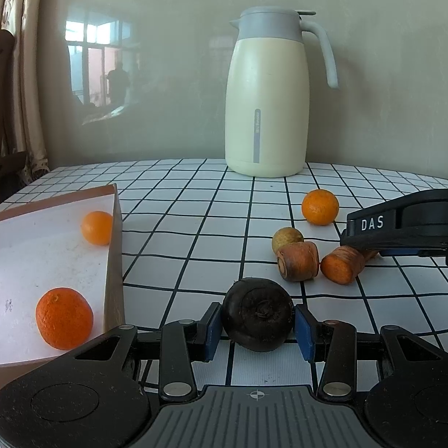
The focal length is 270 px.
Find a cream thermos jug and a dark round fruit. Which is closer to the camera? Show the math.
Cream thermos jug: pixel (268, 86), depth ≈ 33.0 cm
Dark round fruit: pixel (256, 308), depth ≈ 13.2 cm
Comparison: 13.2 < 33.0
Closer to the camera: dark round fruit
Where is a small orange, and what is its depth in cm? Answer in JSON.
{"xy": [64, 316], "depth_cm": 12.1}
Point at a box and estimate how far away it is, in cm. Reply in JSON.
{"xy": [26, 250], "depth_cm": 21.3}
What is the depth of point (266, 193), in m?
0.352
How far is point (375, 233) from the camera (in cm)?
13.0
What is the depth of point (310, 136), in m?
0.491
